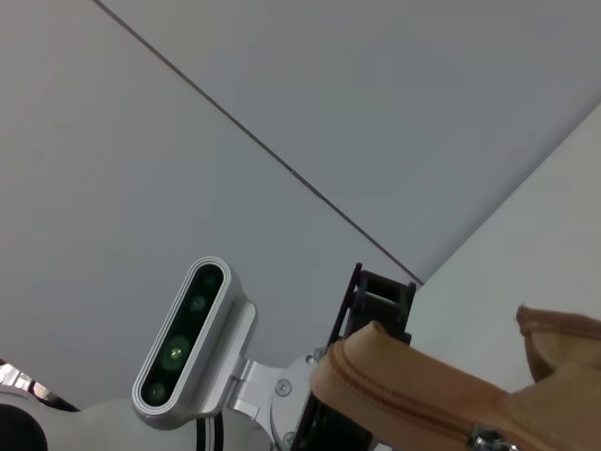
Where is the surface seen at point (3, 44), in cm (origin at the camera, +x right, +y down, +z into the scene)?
(-31.7, -19.4, 75.0)

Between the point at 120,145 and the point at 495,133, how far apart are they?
17.66 inches

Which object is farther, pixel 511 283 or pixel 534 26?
pixel 534 26

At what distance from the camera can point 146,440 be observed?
1.511ft

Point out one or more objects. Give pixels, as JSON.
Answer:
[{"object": "toothed tape", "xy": [410, 400]}]

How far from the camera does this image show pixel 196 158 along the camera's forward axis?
80.9cm

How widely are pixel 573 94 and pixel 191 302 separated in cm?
62.4

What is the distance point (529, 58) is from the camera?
2.654 feet

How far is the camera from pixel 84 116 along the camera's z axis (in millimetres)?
781

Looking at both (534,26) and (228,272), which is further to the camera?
(534,26)

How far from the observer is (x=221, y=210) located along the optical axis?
0.832 metres

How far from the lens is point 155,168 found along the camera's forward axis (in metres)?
0.808

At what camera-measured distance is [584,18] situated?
0.801 metres

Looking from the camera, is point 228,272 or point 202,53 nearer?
point 228,272

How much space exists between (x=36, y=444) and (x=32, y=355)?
0.472 meters

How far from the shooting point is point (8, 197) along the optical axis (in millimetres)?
801

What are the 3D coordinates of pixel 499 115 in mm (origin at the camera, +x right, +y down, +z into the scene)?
(244, -134, 828)
